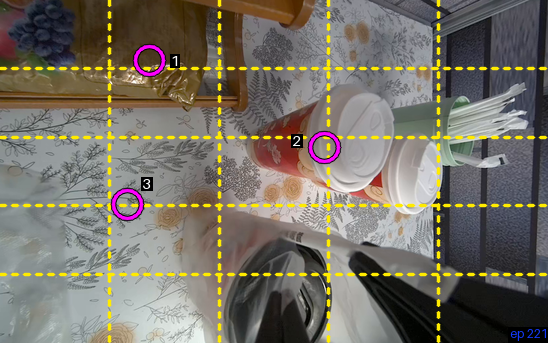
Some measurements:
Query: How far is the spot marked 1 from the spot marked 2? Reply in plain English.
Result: Somewhere around 0.176m.
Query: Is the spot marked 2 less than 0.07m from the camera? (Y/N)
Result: N
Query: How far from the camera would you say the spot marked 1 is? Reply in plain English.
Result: Its depth is about 0.208m.
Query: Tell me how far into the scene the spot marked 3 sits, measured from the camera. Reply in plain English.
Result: Roughly 0.255m from the viewpoint.
